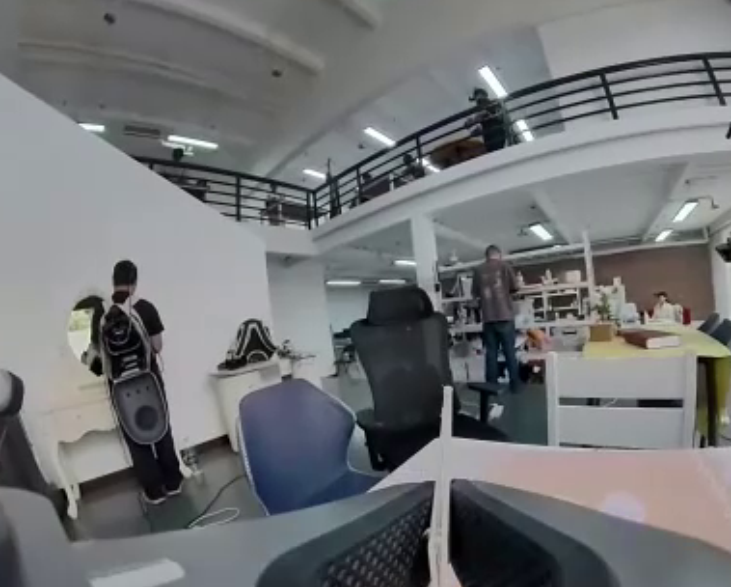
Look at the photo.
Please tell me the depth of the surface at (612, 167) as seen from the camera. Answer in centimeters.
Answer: 224.7
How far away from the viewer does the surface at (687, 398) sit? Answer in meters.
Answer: 0.350
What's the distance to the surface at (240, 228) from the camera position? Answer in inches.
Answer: 127.2
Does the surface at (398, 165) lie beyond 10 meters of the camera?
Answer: Nope.
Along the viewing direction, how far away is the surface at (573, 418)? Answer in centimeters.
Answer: 54.8
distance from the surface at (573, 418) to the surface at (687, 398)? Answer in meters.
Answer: 0.279
